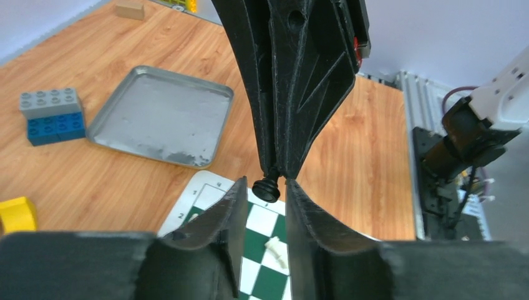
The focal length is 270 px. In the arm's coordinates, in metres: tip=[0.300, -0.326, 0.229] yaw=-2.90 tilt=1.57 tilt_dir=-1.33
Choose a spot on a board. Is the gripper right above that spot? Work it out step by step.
Board: pixel (265, 278)
Spot straight below the gripper: (266, 184)
Offset right in the picture ~ 0.033 m
Offset up in the picture ~ 0.005 m, ignoring height (the point only appears below the landing spot because of the viewpoint)
Picture right, in the arm's axes = (cos(yaw), sin(yaw)) = (cos(-2.90), sin(-2.90)) = (-0.971, -0.239)
Picture up, in the arm's axes = (-sin(yaw), cos(yaw)) = (0.239, -0.971)
Move = offset right * picture right + offset up * picture up = 0.033 * (-0.971, -0.239) + 0.005 * (0.239, -0.971) = (-0.031, -0.013) m
Goal = tip + move = (0.300, -0.326) + (-0.031, -0.013) = (0.269, -0.339) m
Length of the move = sqrt((-0.031)**2 + (-0.013)**2) = 0.034 m
Lined up (within 0.02 m)? 0.034 >= 0.02, so no
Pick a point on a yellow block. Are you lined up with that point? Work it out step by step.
Yellow block: pixel (17, 209)
Spot straight below the gripper: (266, 184)
Offset right in the picture ~ -0.246 m
Offset up in the picture ~ 0.053 m, ignoring height (the point only appears below the landing spot because of the viewpoint)
Picture right, in the arm's axes = (cos(yaw), sin(yaw)) = (cos(-2.90), sin(-2.90)) = (-0.971, -0.239)
Picture up, in the arm's axes = (-sin(yaw), cos(yaw)) = (0.239, -0.971)
Move = offset right * picture right + offset up * picture up = -0.246 * (-0.971, -0.239) + 0.053 * (0.239, -0.971) = (0.252, 0.007) m
Goal = tip + move = (0.300, -0.326) + (0.252, 0.007) = (0.552, -0.319) m
Length of the move = sqrt(0.252**2 + 0.007**2) = 0.252 m
Lined up (within 0.02 m)? 0.252 >= 0.02, so no
